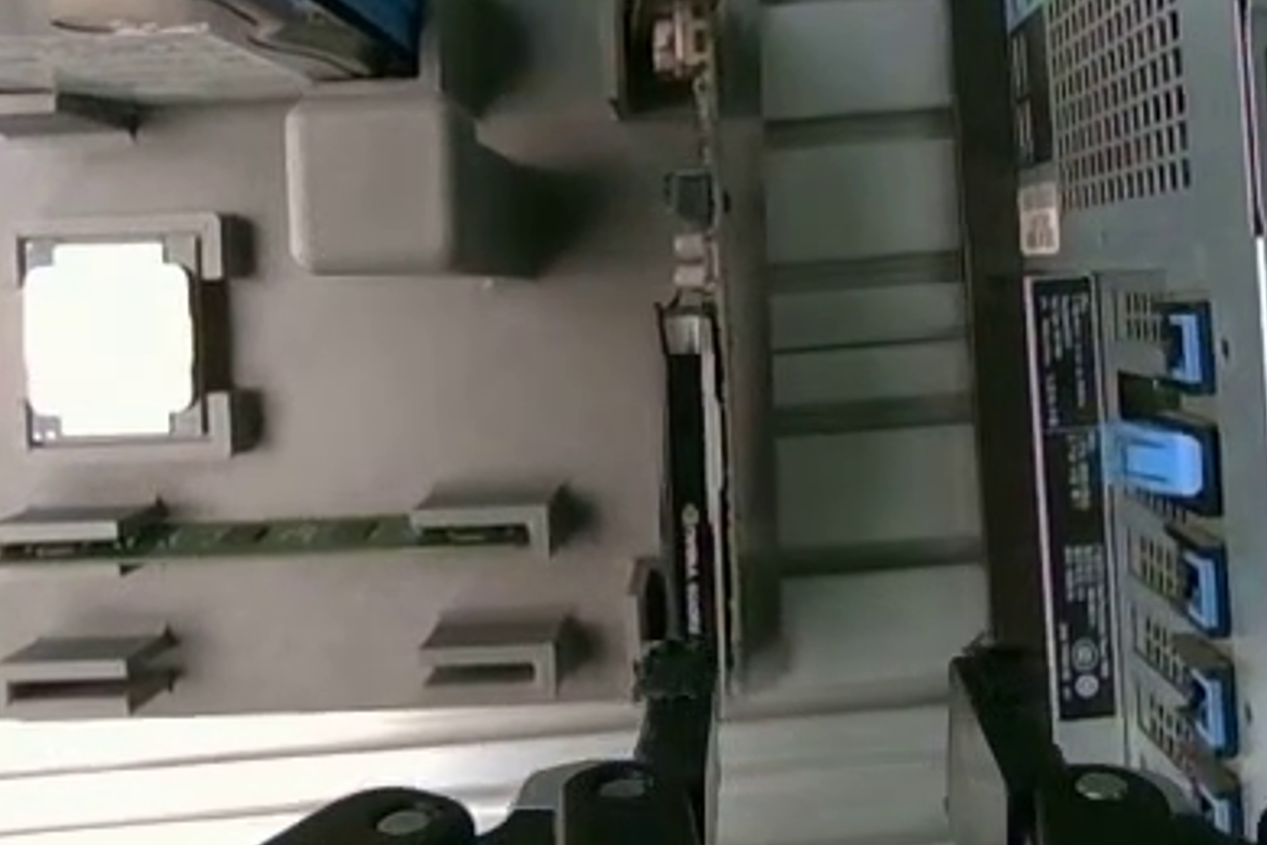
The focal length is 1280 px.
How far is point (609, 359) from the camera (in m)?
0.350
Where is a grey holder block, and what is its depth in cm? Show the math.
Location: (394, 180)
Edges: (422, 86), (422, 274)
Size in the image = 274 - 86 = 188 px
True size ≈ 3.1 cm
Depth = focal length × true size / size in the image = 1280 × 3.1 / 188 = 21.1 cm
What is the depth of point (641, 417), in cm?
35.0
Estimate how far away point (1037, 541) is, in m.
0.342
